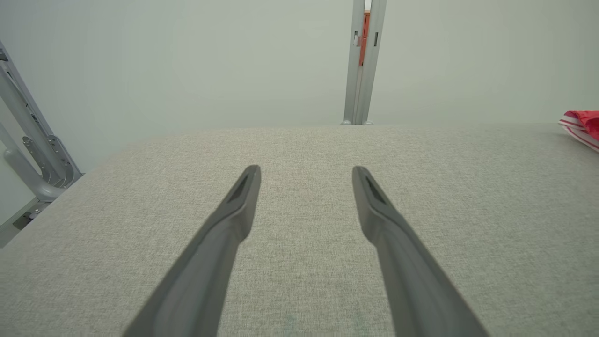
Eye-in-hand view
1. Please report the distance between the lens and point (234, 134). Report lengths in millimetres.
The camera sees point (234, 134) at a depth of 414 millimetres.
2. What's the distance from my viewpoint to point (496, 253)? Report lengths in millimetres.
In this image, the depth of point (496, 253) is roughly 197 millimetres.
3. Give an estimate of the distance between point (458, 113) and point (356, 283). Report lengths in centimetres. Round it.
A string stretched from point (458, 113) to point (356, 283) would measure 77 centimetres.
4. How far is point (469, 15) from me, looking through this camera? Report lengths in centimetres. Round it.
The camera is separated from point (469, 15) by 58 centimetres.
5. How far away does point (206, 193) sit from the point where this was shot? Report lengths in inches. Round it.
The range from the camera to point (206, 193) is 11 inches.
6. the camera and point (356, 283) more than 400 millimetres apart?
no
